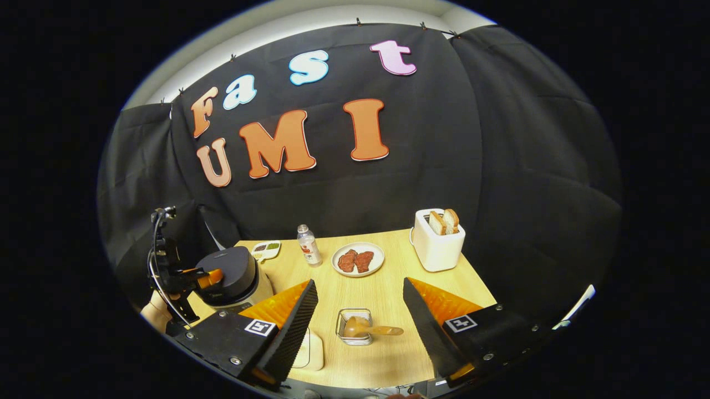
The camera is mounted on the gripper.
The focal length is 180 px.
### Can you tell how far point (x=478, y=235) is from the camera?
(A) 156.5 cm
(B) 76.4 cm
(B)

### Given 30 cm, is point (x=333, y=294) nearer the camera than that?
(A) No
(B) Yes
(A)

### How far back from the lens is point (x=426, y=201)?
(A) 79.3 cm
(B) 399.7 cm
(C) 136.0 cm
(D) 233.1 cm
(A)

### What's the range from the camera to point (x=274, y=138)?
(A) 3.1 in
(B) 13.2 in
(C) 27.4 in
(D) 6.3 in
(C)

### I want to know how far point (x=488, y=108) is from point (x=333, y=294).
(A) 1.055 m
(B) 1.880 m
(A)

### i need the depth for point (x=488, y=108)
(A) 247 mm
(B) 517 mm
(B)

